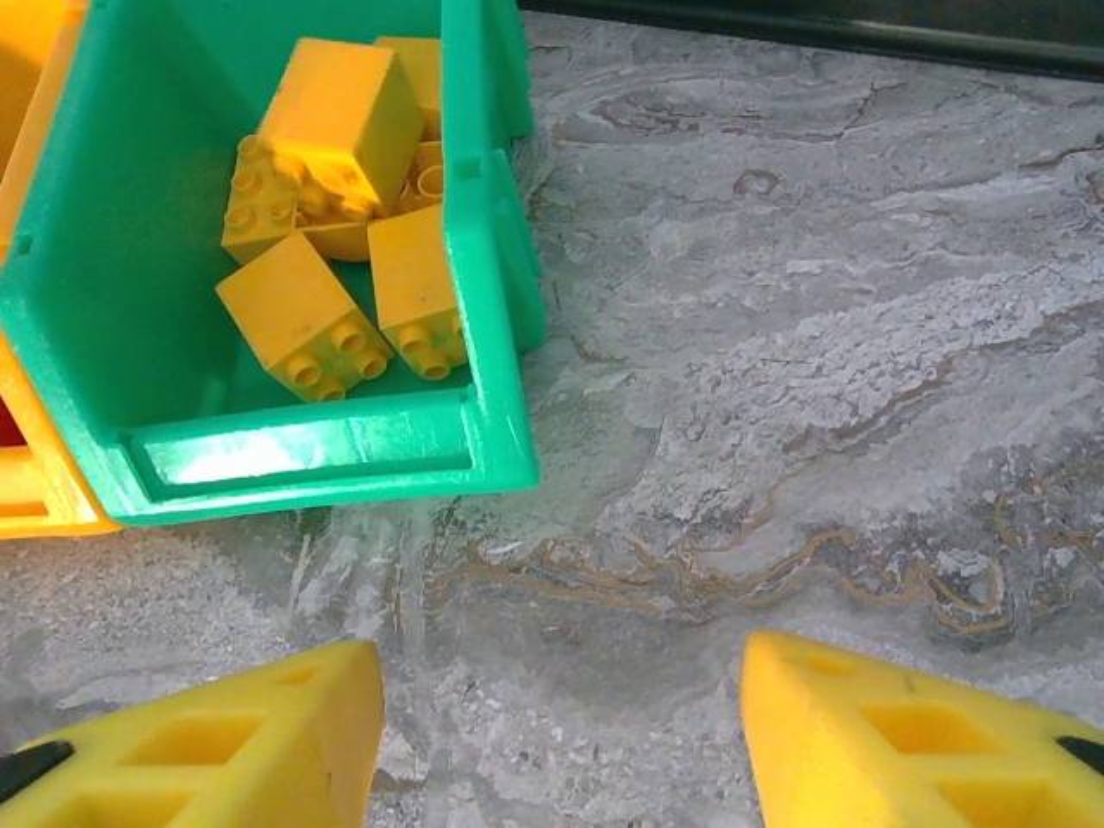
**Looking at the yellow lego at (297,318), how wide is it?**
approx. 3.1 centimetres

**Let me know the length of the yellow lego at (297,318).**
approx. 4.9 centimetres

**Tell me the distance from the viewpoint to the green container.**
approx. 17.3 centimetres

